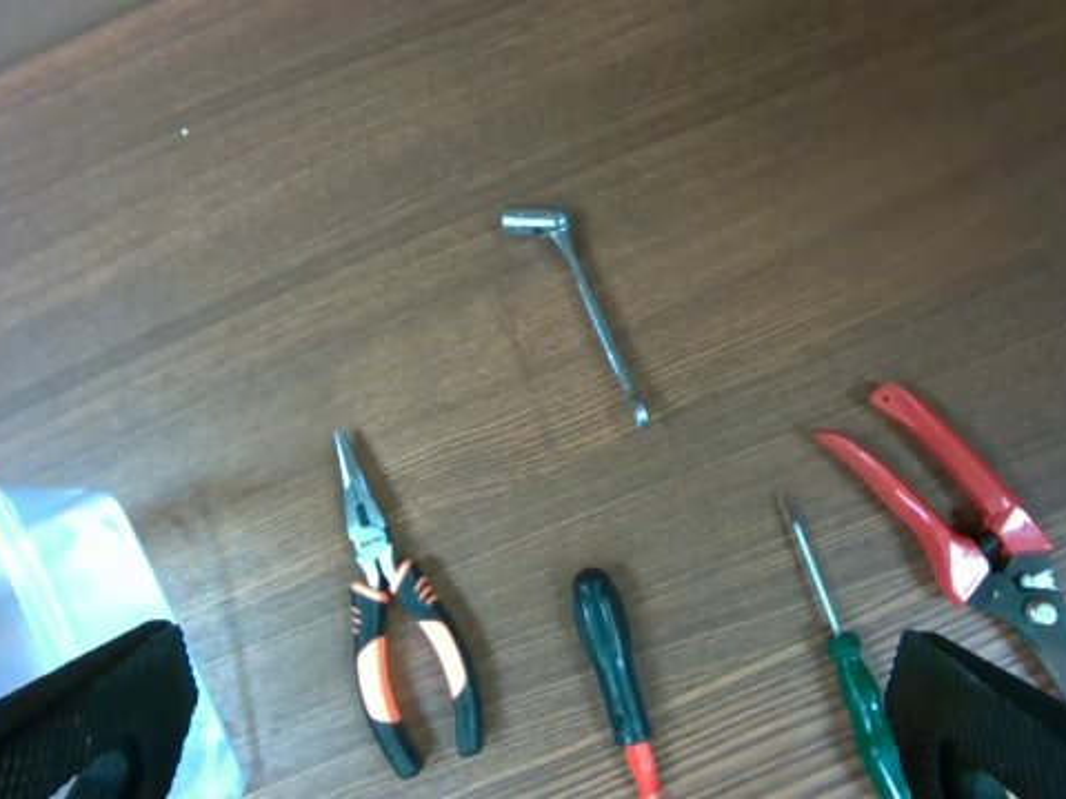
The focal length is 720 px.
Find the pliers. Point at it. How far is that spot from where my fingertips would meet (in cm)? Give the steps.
Where the fingertips would meet: pixel (535, 662), depth ≈ 9.5 cm
Pliers: pixel (991, 564), depth ≈ 31.4 cm
Forward = object depth - fingertip depth = 31.4 - 9.5 = 21.9 cm
Right of the fingertips ≈ 20.0 cm
Down from the fingertips ≈ 3.9 cm
Total distance = √(forward² + right² + down²) = √(21.9² + 20.0² + 3.9²) = 29.9 cm
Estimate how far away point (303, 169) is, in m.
0.42
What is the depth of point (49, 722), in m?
0.07
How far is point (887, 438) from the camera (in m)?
0.34
